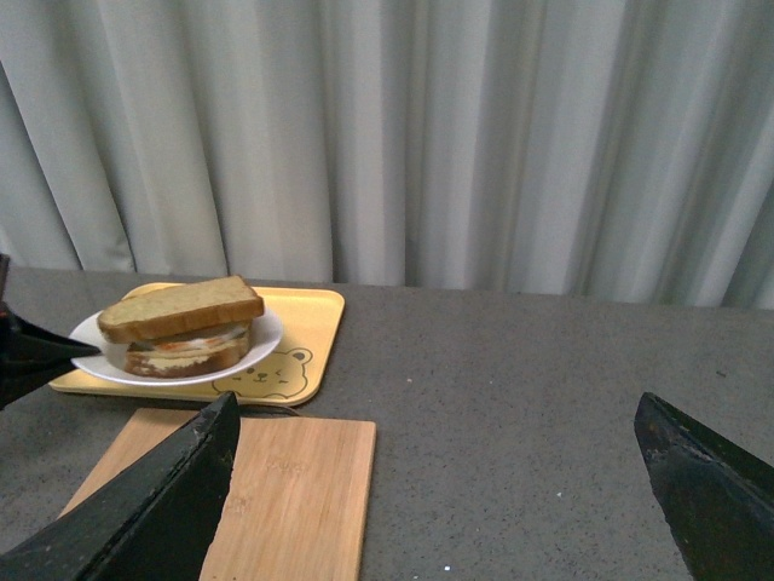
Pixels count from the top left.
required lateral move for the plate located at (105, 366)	left
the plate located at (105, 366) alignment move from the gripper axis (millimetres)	270 left; 208 down
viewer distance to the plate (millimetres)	443
